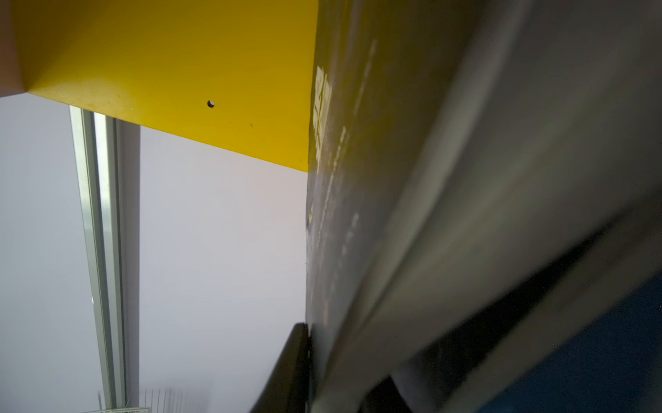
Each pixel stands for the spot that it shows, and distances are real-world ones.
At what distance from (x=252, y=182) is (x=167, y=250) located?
0.171 meters

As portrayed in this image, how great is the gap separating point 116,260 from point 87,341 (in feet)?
0.728

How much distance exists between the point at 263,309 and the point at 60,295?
12.05 inches

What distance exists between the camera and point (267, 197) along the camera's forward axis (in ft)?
1.135

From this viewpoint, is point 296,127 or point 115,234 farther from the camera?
point 115,234

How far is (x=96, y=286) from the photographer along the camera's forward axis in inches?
12.88

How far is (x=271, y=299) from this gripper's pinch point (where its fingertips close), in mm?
407

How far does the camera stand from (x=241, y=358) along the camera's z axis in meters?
0.542

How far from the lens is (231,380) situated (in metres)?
0.581

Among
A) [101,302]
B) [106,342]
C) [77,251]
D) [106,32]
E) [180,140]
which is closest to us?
[106,32]

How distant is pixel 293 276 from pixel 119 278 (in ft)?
0.865

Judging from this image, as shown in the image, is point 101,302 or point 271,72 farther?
point 101,302

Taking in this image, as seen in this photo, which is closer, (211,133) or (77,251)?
(211,133)

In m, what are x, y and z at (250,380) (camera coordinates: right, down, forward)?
(-0.197, 0.437, 0.600)

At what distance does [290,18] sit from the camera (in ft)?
0.627

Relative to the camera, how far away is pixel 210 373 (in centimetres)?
55.0

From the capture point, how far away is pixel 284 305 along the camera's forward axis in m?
0.478

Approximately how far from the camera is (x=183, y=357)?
0.497m

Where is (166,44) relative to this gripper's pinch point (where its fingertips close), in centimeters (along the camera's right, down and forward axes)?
(-12.8, -16.7, 9.2)

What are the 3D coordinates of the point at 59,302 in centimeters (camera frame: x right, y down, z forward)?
(-41.0, 14.6, 35.6)

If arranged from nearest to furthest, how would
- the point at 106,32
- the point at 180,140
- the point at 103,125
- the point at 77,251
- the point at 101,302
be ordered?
the point at 106,32 < the point at 103,125 < the point at 180,140 < the point at 77,251 < the point at 101,302

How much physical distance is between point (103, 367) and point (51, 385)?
6.26 inches

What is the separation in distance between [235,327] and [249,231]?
9.40 inches

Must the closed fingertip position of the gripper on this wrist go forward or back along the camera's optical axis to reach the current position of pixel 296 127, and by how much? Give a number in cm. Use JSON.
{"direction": "forward", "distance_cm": 14.3}

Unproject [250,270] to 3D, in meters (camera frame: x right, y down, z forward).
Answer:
(-0.136, 0.116, 0.411)

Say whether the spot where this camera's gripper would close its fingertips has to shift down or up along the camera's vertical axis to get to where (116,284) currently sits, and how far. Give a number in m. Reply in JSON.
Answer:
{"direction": "down", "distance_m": 0.064}

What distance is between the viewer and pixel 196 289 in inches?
16.06
